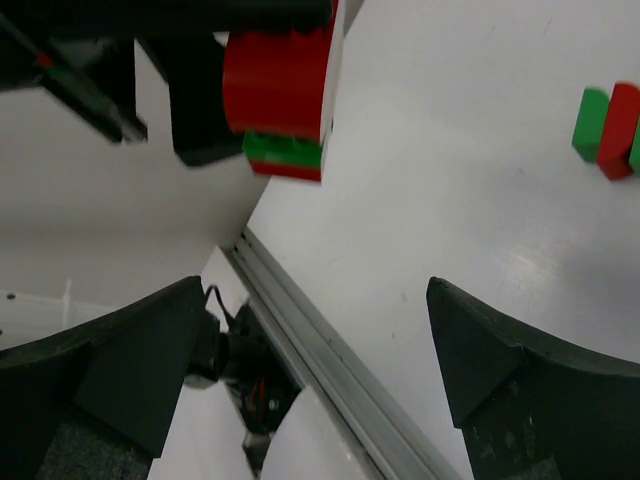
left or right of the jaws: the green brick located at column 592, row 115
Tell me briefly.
Right.

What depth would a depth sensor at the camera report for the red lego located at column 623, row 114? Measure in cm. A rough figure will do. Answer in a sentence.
It's roughly 27 centimeters from the lens.

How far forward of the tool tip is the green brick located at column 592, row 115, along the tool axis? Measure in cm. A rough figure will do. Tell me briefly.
Close to 17 centimeters.

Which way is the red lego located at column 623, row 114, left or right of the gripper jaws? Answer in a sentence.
I'm going with right.

